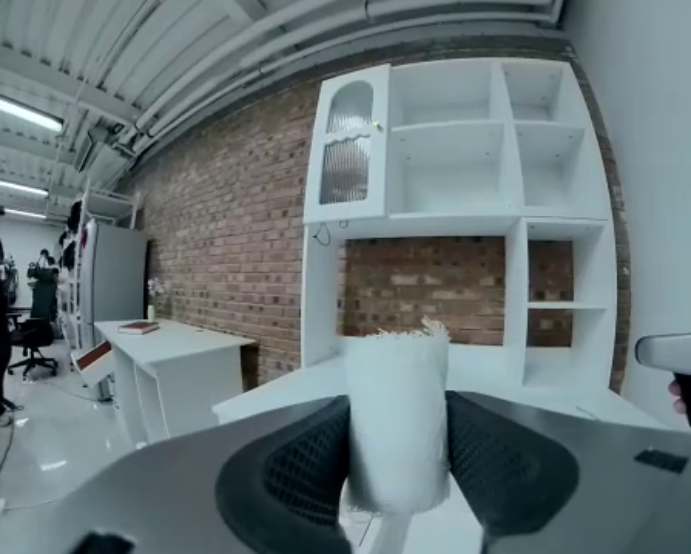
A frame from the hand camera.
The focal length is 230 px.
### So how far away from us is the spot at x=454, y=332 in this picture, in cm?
Estimated at 84.4 cm.

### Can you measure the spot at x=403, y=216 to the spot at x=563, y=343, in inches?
approx 31.8 in

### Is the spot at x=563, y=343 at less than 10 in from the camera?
No

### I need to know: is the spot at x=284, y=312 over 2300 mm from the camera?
No

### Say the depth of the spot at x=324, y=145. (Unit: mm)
I'd estimate 788 mm.

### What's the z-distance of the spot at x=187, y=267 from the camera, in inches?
62.5 in or so.

